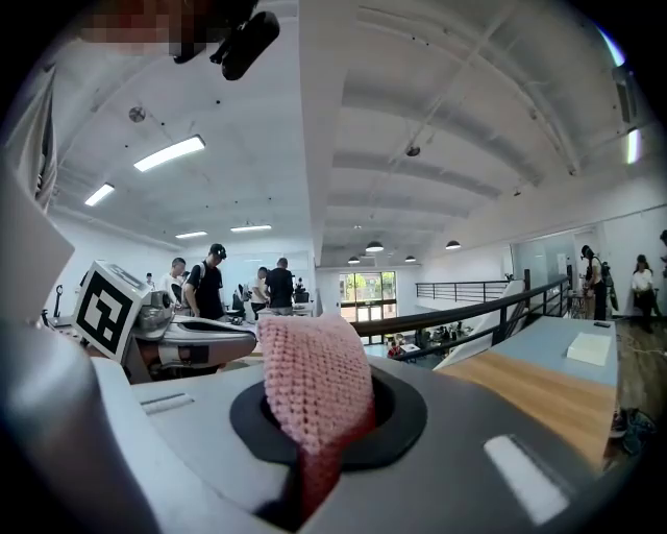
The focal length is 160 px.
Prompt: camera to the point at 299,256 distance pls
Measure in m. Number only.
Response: 5.42

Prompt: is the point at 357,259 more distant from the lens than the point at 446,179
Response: Yes

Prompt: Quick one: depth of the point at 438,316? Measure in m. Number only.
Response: 0.86

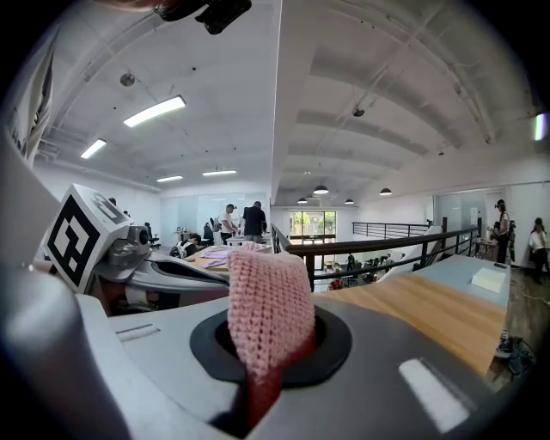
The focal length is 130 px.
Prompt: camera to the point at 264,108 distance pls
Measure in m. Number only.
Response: 2.58

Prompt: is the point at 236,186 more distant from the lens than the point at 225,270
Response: Yes

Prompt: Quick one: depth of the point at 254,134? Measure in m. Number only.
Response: 3.56

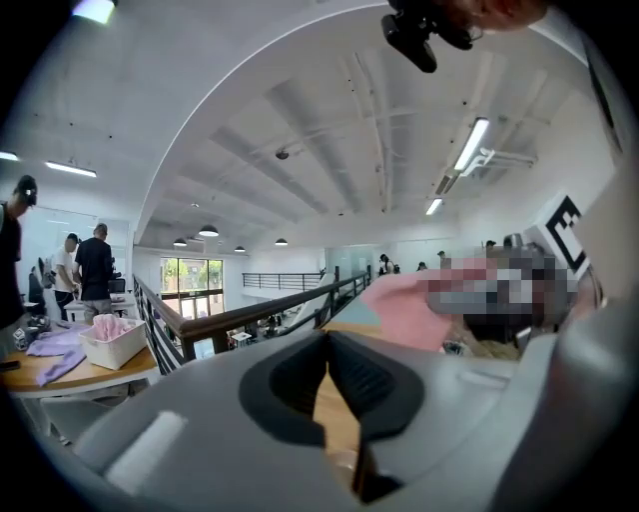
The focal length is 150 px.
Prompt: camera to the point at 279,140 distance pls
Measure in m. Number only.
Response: 2.63

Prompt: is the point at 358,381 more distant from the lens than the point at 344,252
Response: No

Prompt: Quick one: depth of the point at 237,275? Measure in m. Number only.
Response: 7.25

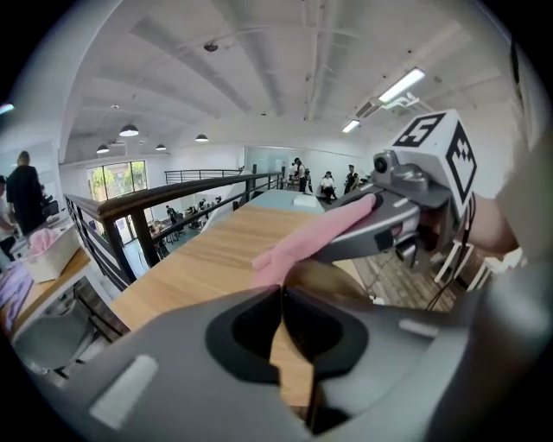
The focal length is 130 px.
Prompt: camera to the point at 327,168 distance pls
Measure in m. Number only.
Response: 5.52

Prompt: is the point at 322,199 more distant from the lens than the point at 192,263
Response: Yes

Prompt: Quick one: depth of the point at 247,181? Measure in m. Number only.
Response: 1.74

